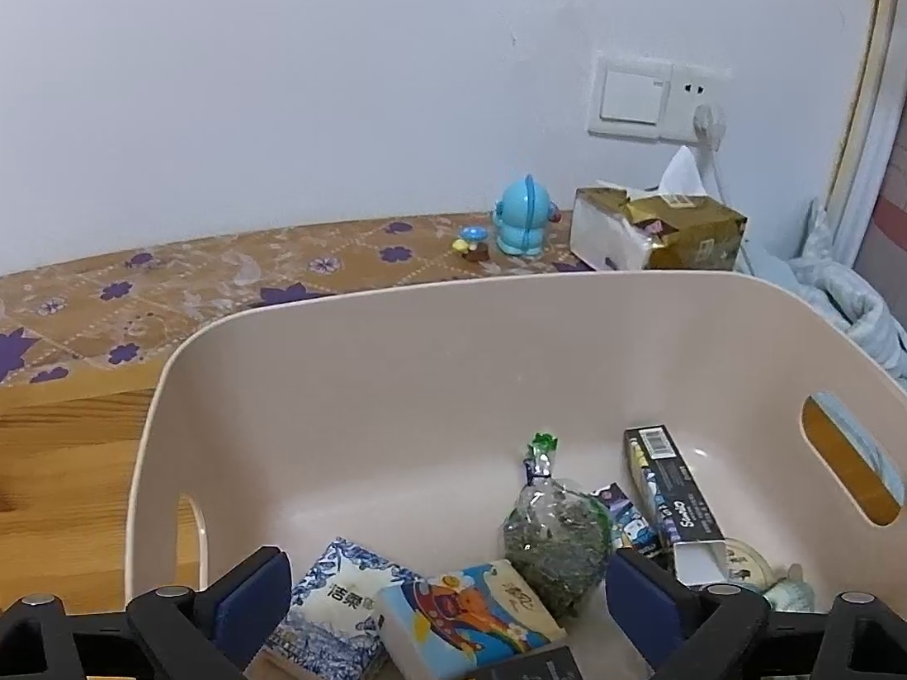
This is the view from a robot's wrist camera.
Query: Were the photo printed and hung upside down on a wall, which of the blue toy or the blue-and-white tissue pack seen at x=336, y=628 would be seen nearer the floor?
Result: the blue toy
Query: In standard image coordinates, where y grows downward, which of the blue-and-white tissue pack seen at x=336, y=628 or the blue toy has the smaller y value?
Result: the blue toy
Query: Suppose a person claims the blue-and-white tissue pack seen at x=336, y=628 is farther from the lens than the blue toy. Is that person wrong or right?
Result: wrong
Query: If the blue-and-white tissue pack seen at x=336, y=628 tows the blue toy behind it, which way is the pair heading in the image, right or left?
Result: left
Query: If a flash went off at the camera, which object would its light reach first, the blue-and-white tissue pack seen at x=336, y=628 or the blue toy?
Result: the blue-and-white tissue pack
